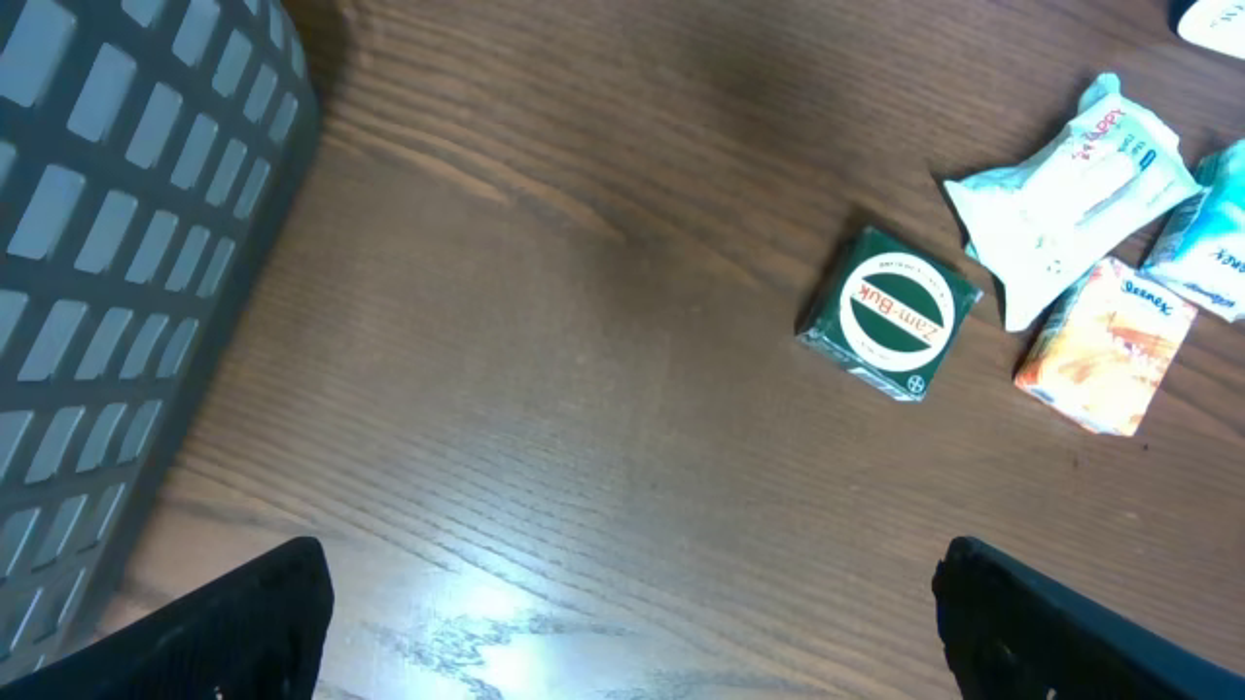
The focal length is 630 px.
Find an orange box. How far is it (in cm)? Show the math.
Location: (1100, 358)
Endpoints: (1068, 416), (1148, 280)
Size in pixels = sqrt((1148 - 1068)**2 + (416 - 280)**2) = 158 px
True size ~ 7.6 cm
Distance = focal length * true size / size in pixels = 630 * 7.6 / 158 = 30.3 cm
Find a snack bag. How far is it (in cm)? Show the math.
Location: (1053, 210)
Endpoints: (979, 260), (1167, 128)
Size in pixels = sqrt((1167 - 979)**2 + (260 - 128)**2) = 230 px
True size ~ 10.9 cm
Distance = focal length * true size / size in pixels = 630 * 10.9 / 230 = 29.9 cm
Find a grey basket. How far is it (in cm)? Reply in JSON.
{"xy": [162, 117], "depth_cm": 19.6}
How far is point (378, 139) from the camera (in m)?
0.318
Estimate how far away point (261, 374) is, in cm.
30.6
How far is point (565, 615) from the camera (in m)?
0.304
